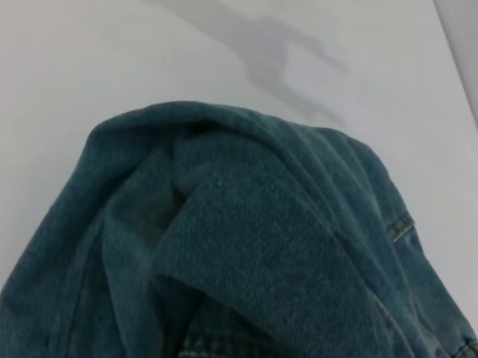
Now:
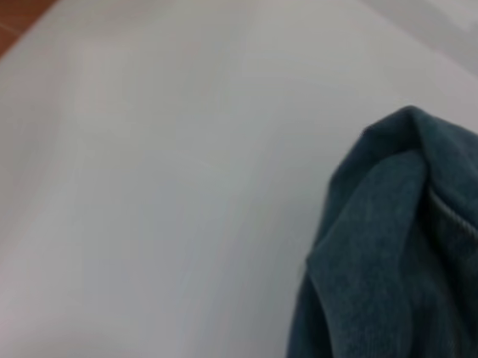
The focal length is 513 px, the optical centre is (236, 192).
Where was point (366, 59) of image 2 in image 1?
[80, 9]
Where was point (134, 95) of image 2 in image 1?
out of view
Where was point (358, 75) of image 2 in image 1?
[69, 26]
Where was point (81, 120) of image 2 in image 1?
out of view
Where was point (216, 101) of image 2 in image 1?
out of view
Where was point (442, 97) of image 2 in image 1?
[167, 43]
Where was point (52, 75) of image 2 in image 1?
out of view
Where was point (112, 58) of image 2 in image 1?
out of view
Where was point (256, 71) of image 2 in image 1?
out of view
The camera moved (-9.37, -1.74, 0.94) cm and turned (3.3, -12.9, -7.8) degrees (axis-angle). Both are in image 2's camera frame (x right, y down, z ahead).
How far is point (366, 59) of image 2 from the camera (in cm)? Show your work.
Match in image 1: (80, 9)
Lens distortion: small
Corrected for the turn = (80, 9) rotated by (-3.3, 12.9, 7.8) degrees = (224, 37)
Shift in x = 224 − 366 = -142 px
Pixels from centre = 224 − 236 = -12 px
Depth = (focal length × move right − pixels from centre × move ahead) / shift = (513 × (-9.37) − (-12) × 0.94) / (-142) = (-4806.81 − (-11.28)) / (-142) = -4795.53 / (-142) = 33.8 cm
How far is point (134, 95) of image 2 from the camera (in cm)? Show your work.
Match in image 1: out of view, so can't triangulate
Estimated depth ≈ 26.0 cm
